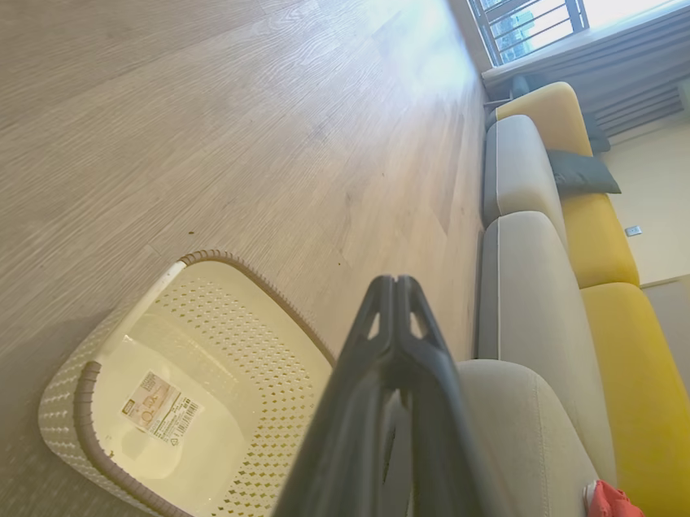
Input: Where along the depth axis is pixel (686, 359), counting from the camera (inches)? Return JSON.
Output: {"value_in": 66.4}
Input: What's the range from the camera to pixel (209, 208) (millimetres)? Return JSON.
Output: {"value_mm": 665}
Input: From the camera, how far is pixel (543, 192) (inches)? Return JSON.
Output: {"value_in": 75.5}
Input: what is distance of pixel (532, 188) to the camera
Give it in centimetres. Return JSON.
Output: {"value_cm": 192.5}
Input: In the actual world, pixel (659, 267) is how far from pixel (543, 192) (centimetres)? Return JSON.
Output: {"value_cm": 105.0}
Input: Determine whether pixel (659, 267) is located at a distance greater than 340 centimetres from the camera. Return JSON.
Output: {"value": false}
